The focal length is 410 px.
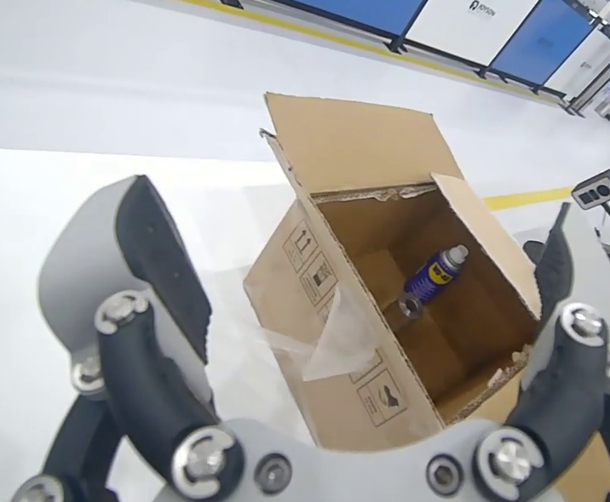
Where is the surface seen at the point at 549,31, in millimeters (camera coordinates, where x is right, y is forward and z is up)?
(2483, 3583, 2234)

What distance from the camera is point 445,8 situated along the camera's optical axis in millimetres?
2896

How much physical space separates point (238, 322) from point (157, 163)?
0.24m

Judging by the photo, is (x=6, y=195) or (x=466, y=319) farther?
(x=466, y=319)

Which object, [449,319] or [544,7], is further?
[544,7]

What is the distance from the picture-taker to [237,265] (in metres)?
0.52

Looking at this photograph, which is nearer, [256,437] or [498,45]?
[256,437]

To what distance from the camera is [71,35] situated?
1.52 meters

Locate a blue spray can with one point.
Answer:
[435,272]

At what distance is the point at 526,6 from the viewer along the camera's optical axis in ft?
10.41

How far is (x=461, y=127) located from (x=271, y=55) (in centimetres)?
144.6

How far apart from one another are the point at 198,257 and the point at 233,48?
72.70 inches

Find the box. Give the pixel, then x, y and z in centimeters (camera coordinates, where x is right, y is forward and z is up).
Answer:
[316, 282], at (1.2, 38.6, -2.9)

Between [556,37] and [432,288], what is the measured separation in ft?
15.24

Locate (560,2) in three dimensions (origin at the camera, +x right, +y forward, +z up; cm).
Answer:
(242.3, 327.6, 236.5)

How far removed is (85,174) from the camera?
496 mm

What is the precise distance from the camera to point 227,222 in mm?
548

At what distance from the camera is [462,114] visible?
2912 mm

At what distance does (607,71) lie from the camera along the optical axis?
458.2 centimetres
